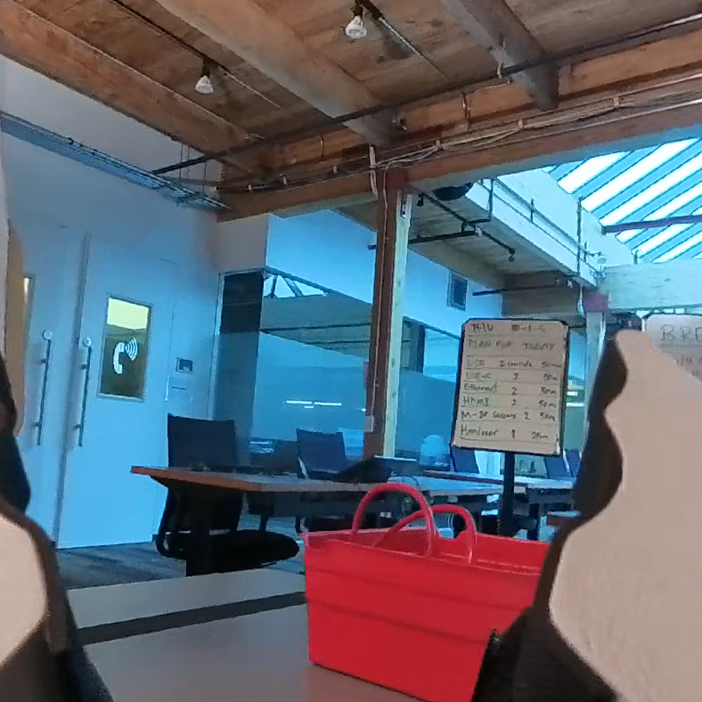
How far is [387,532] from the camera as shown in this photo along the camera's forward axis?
0.662 metres

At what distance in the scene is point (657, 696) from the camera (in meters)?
0.065

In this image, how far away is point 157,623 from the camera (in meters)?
0.651

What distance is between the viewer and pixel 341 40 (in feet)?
15.187

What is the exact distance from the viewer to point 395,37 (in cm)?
455.0

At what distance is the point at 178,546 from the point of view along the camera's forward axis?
312.1 cm

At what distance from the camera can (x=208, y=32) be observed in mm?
4034
